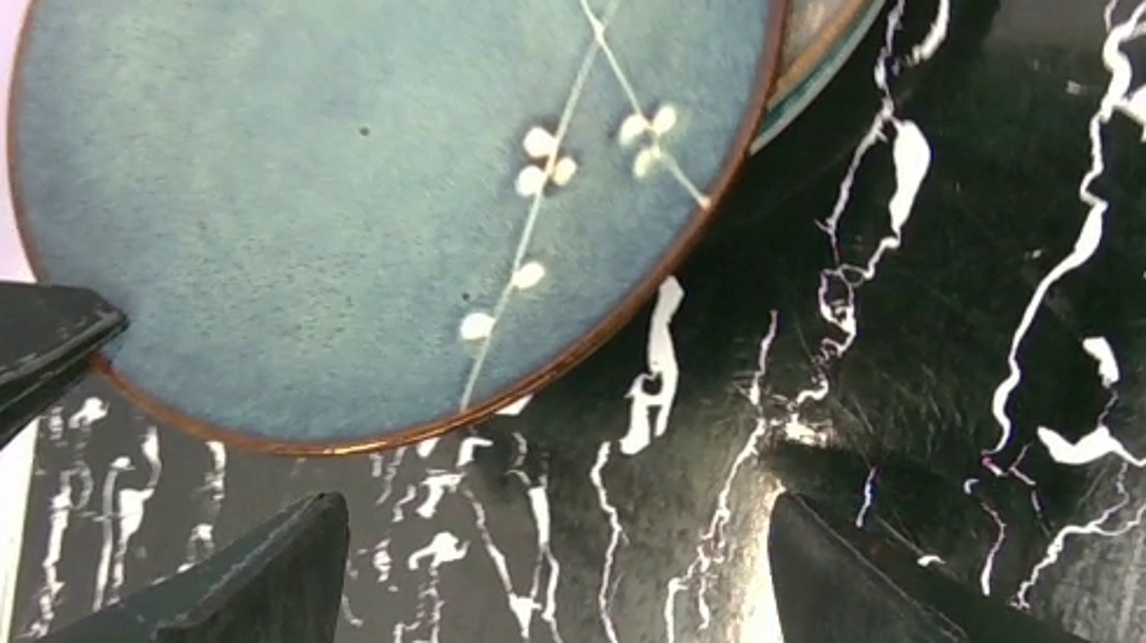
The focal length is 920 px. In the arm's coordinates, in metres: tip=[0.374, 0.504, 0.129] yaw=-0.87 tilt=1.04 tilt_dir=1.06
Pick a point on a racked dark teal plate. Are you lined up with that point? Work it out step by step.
Racked dark teal plate: at (382, 106)
Where the gripper would land if lowered vertically: (774, 493)
Gap right in the picture ~ -0.085 m
Gap up in the picture ~ 0.103 m
Picture right, in the arm's axes = (cos(yaw), sin(yaw)) = (cos(-0.87), sin(-0.87)) = (0.645, -0.764)
Picture up, in the arm's axes = (-sin(yaw), cos(yaw)) = (0.764, 0.645)
Move = gap right * picture right + gap up * picture up = -0.085 * (0.645, -0.764) + 0.103 * (0.764, 0.645) = (0.024, 0.131) m
Target = tip + move = (0.374, 0.504) + (0.024, 0.131) = (0.398, 0.635) m
Length of the move = sqrt(0.024**2 + 0.131**2) = 0.133 m
Lined up (within 0.02 m)? 0.133 >= 0.02, so no
